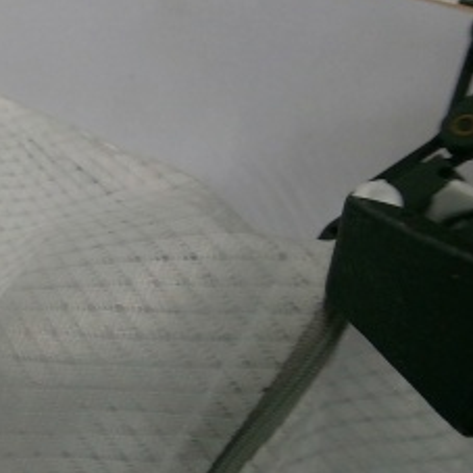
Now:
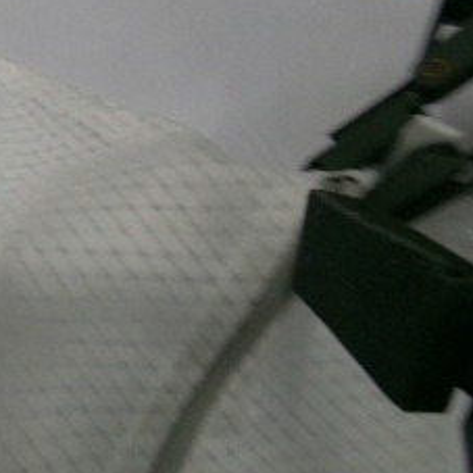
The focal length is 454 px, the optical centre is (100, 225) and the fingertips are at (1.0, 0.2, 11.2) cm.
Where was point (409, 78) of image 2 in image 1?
[439, 135]
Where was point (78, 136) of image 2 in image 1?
[77, 182]
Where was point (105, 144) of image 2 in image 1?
[106, 192]
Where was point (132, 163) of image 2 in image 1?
[135, 212]
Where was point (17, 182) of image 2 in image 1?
[15, 232]
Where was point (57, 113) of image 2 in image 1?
[56, 156]
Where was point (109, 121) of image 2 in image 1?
[110, 166]
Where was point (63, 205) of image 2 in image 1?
[64, 256]
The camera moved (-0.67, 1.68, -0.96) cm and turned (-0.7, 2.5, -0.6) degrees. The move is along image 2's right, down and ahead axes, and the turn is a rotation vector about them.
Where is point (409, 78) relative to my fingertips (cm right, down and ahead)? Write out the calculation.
Match in image 1: (439, 135)
Lens distortion: small
Corrected for the turn = (439, 135) rotated by (0.7, -2.5, 0.6) degrees = (411, 135)
Shift in y = 135 - 78 = 57 px
Pixels from centre = 135 - 225 = -90 px
Depth = (focal length * move down - pixels from centre * move ahead) / shift = (454 * 1.68 - (-90) * (-0.96)) / 57 = (762.72 - 86.4) / 57 = 676.32 / 57 = 11.9 cm
Right of the camera = (x - centre x) * depth / focal length = (409 - 100) * 11.9 / 454 = 8.1 cm
Down from the camera = (y - centre y) * depth / focal length = (78 - 225) * 11.9 / 454 = -3.9 cm
From the fingertips = (right, down, depth) - fingertips = (8.1, -3.9, 11.9) - (1.0, 0.2, 11.2) = (7.1, -4.1, 0.7) cm
Between the fingers? no
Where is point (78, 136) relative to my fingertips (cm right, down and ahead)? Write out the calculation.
Match in image 1: (77, 182)
Lens distortion: small
Corrected for the turn = (77, 182) rotated by (0.7, -2.5, 0.6) degrees = (58, 176)
Shift in y = 176 - 136 = 40 px
Pixels from centre = 176 - 225 = -49 px
Depth = (focal length * move down - pixels from centre * move ahead) / shift = (454 * 1.68 - (-49) * (-0.96)) / 40 = (762.72 - 47.04) / 40 = 715.68 / 40 = 17.9 cm
Right of the camera = (x - centre x) * depth / focal length = (78 - 100) * 17.9 / 454 = -0.9 cm
Down from the camera = (y - centre y) * depth / focal length = (136 - 225) * 17.9 / 454 = -3.5 cm
From the fingertips = (right, down, depth) - fingertips = (-0.9, -3.5, 17.9) - (1.0, 0.2, 11.2) = (-1.9, -3.7, 6.7) cm
Between the fingers? no
